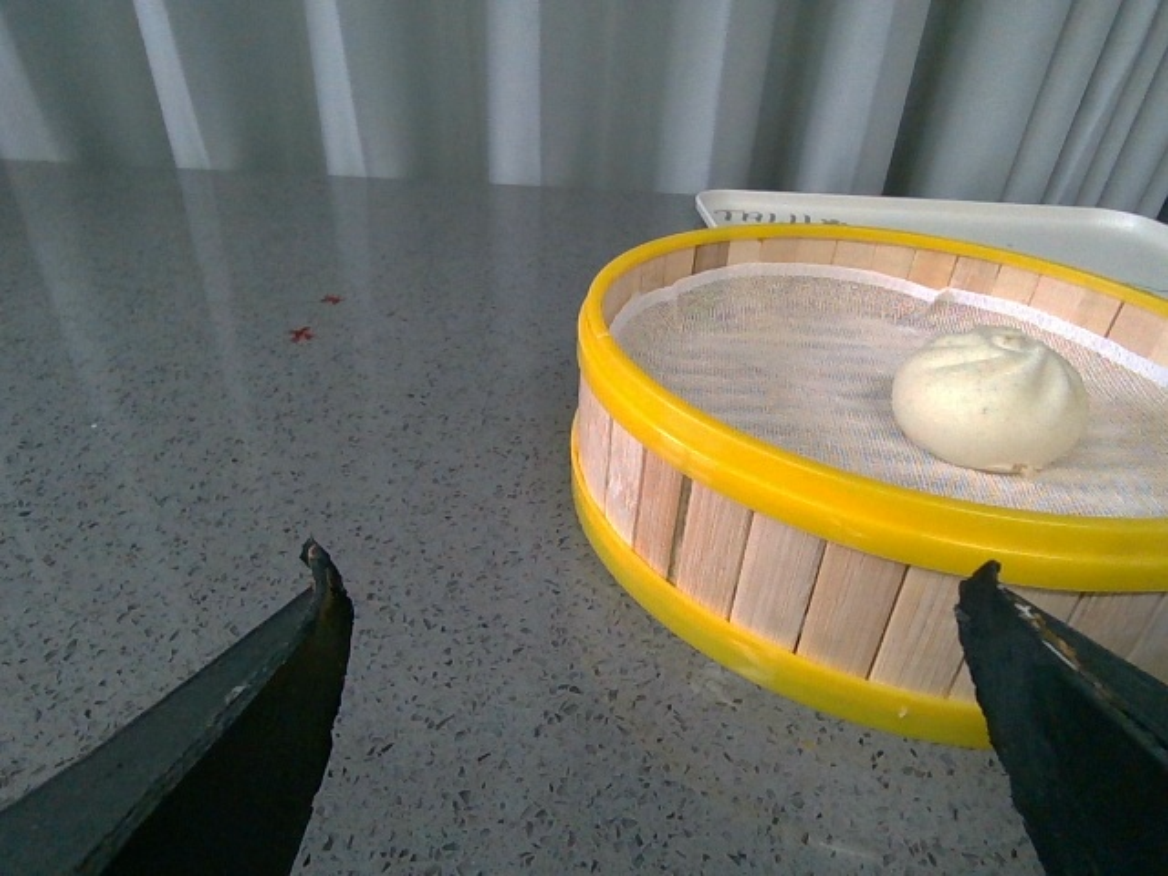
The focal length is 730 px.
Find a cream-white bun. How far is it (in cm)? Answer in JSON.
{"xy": [982, 396], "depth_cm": 22.8}
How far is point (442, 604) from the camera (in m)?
0.212
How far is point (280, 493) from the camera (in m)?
0.254
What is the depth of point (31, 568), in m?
0.219
